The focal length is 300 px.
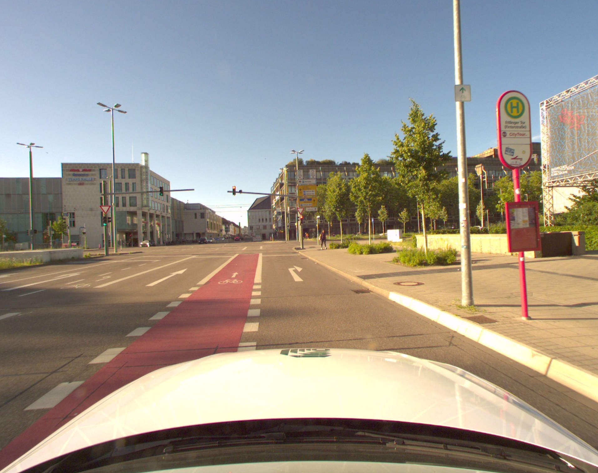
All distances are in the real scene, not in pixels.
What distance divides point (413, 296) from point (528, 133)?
3462 mm

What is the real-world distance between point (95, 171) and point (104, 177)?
55.6 feet

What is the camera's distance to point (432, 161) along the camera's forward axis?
39.8ft

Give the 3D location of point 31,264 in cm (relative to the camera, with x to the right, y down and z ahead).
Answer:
(-1455, 152, 1665)

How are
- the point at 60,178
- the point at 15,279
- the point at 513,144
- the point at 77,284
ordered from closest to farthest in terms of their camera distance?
the point at 513,144 → the point at 77,284 → the point at 15,279 → the point at 60,178

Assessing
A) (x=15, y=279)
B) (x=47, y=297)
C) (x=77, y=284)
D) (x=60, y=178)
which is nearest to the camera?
(x=47, y=297)

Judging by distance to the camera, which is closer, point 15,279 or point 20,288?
point 20,288

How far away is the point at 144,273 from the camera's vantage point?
13214mm

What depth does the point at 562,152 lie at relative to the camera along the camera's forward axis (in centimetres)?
1731

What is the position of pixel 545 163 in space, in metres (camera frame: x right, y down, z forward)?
(15.19, -4.40, 18.54)

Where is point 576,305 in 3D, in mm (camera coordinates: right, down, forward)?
(4908, 1211, 5344)

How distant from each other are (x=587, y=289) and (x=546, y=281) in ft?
3.24

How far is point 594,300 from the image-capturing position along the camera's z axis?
5535 millimetres

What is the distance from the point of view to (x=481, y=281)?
309 inches

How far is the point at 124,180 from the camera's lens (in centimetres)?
7626

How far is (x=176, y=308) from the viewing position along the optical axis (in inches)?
256

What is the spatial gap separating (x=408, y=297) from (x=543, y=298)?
2.58 m

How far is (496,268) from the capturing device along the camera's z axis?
995 cm

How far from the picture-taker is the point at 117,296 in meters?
8.14

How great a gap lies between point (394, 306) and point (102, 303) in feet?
22.3

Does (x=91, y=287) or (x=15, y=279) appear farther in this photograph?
(x=15, y=279)

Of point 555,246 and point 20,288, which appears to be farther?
point 555,246

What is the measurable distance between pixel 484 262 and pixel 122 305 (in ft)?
39.6
